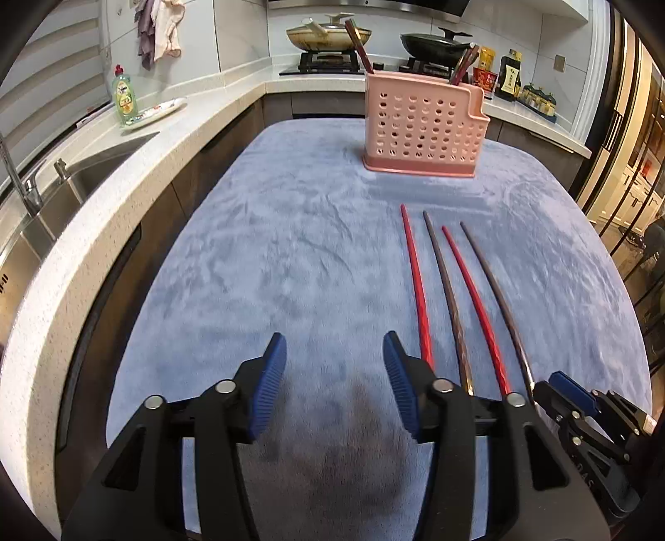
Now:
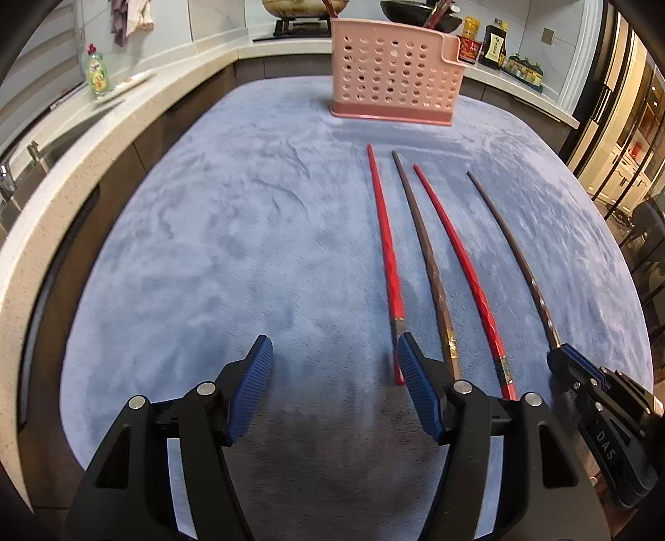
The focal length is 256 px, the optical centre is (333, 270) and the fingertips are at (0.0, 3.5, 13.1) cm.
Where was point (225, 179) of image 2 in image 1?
[273, 235]
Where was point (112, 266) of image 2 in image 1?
[164, 312]
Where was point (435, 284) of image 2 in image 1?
[459, 342]
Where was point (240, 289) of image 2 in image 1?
[297, 345]
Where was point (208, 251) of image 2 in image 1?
[265, 308]
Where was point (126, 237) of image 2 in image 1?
[176, 284]
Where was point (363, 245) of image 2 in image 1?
[401, 308]
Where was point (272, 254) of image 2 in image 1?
[324, 315]
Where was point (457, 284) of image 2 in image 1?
[477, 341]
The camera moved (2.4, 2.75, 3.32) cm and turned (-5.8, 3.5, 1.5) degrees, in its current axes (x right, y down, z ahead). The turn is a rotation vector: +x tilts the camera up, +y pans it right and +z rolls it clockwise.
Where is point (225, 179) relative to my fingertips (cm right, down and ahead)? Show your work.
Same point in image 1: (273, 235)
Lens distortion: too large to triangulate
Depth ≈ 22.6 cm
Right of the camera ≈ -10.6 cm
Down from the camera ≈ -9.0 cm
From the fingertips = (right, down, depth) − fingertips = (-10.6, -9.0, 22.6) − (0.0, 3.5, 13.1) = (-10.6, -12.5, 9.5) cm
Is that point where the fingertips would close? no
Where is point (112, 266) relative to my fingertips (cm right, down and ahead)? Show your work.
Same point in image 1: (164, 312)
Lens distortion: too large to triangulate
Depth ≈ 16.8 cm
Right of the camera ≈ -20.0 cm
Down from the camera ≈ -0.3 cm
From the fingertips = (right, down, depth) − fingertips = (-20.0, -0.3, 16.8) − (0.0, 3.5, 13.1) = (-20.0, -3.8, 3.7) cm
Is that point where the fingertips would close? no
